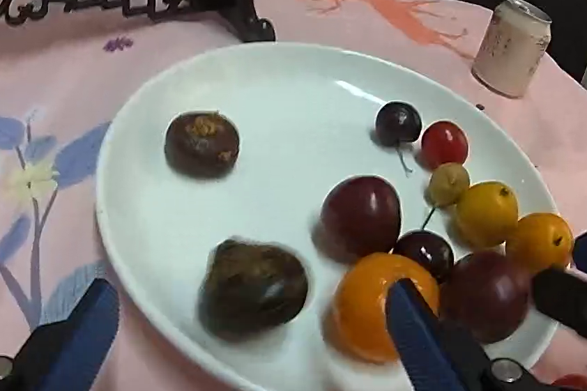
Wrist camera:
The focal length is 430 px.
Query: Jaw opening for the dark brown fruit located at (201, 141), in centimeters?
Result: 3.9
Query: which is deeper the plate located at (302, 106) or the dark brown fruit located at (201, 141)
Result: plate
